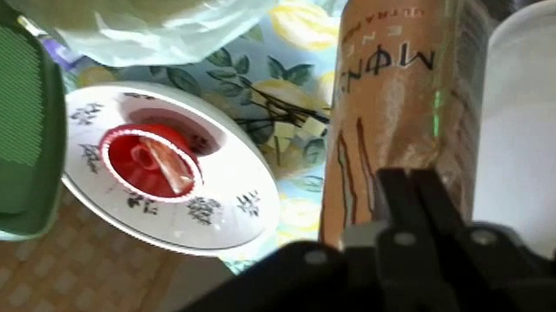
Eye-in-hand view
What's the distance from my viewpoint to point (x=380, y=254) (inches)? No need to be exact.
approximately 5in
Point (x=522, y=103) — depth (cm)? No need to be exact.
approximately 32cm
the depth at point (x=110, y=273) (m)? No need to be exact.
approximately 1.32m
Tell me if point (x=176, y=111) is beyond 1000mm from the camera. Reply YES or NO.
NO
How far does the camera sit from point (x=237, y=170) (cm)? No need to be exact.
approximately 86cm
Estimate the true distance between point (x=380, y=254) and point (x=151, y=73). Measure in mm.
approximately 719mm
